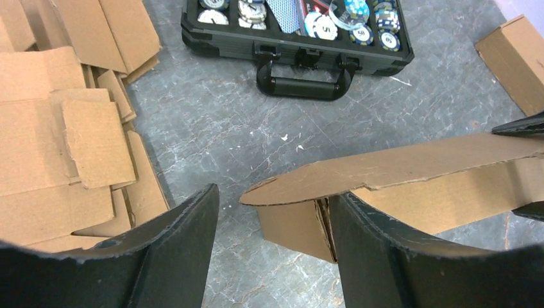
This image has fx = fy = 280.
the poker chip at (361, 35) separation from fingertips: 33.4 centimeters.
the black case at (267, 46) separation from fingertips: 25.3 centimeters.
